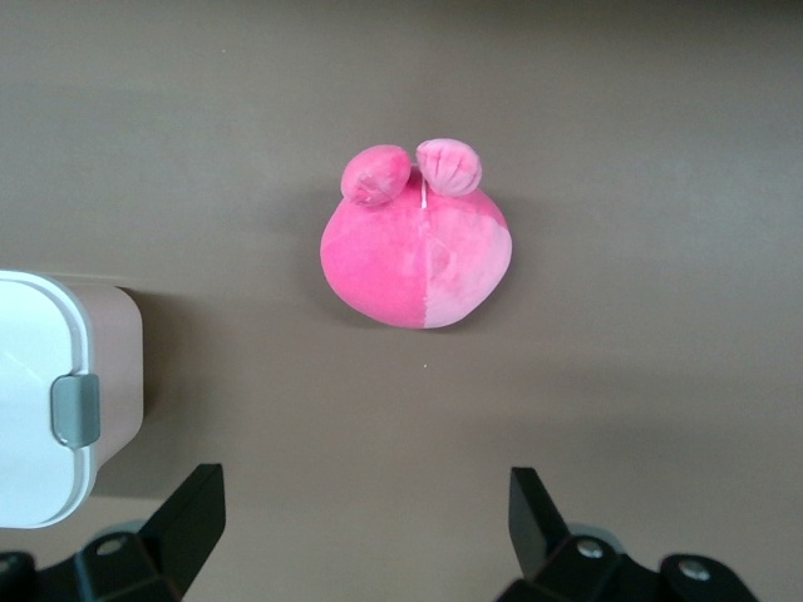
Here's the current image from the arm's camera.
1. Can you tell me how I should move the hand, sideways, vertically and forward or back, to get to the toy?
(1) left 0.9 in, up 3.1 in and forward 10.5 in (2) right 0.9 in, down 3.1 in and forward 10.5 in (3) right 0.9 in, up 3.1 in and forward 10.5 in (4) left 0.9 in, down 3.1 in and forward 10.5 in
(3) right 0.9 in, up 3.1 in and forward 10.5 in
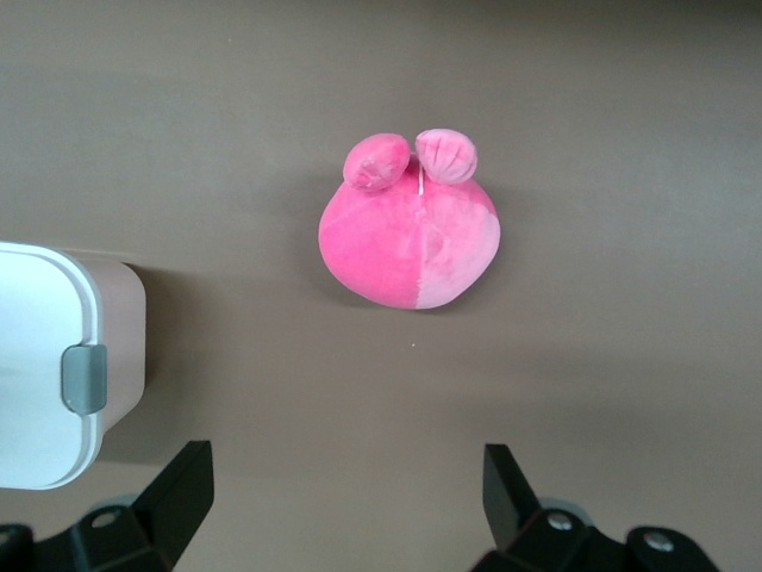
2. Can you tell me how I should move the hand, sideways, vertically and forward or back, to get to the toy?
(1) left 1.4 in, up 3.0 in and forward 10.6 in (2) right 1.4 in, down 3.0 in and forward 10.6 in (3) left 1.4 in, down 3.0 in and forward 10.6 in (4) right 1.4 in, up 3.0 in and forward 10.6 in
(4) right 1.4 in, up 3.0 in and forward 10.6 in
